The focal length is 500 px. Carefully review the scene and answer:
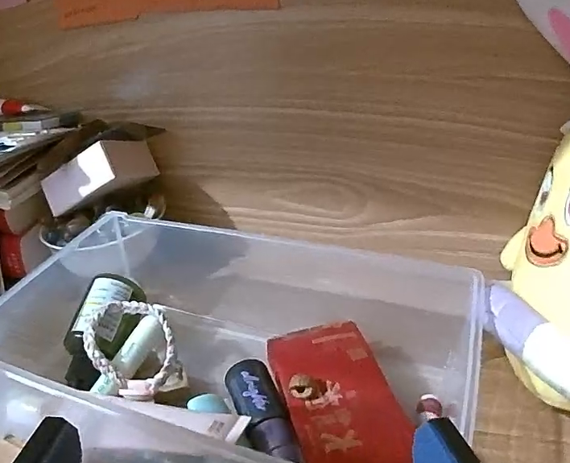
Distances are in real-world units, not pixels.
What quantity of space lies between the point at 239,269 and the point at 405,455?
0.558ft

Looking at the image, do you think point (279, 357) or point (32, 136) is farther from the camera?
point (32, 136)

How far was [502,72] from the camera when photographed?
1.035 ft

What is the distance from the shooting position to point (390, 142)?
14.39 inches

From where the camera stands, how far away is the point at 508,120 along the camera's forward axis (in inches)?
12.95

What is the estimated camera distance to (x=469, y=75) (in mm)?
325

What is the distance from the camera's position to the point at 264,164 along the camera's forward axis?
404 mm

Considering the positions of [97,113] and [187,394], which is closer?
[187,394]

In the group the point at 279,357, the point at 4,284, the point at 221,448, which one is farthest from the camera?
the point at 4,284

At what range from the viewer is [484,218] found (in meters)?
0.367

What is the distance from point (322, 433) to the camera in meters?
0.219

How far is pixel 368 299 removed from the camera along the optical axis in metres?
0.305

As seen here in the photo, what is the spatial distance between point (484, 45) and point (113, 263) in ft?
1.016

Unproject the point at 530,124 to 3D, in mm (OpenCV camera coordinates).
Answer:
(178, -82, 325)

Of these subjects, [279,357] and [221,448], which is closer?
[221,448]

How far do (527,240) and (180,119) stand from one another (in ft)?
0.934

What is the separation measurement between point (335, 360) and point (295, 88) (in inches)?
8.15

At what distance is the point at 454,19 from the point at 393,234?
177mm

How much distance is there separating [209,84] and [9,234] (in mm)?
211

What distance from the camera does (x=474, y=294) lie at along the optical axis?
25.9 centimetres

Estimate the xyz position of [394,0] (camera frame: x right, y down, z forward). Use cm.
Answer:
(7.8, -16.3, 31.7)

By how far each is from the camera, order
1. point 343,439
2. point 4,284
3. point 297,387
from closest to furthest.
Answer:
1. point 343,439
2. point 297,387
3. point 4,284

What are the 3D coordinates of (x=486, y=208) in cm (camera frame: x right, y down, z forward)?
(15.6, -2.1, 36.3)
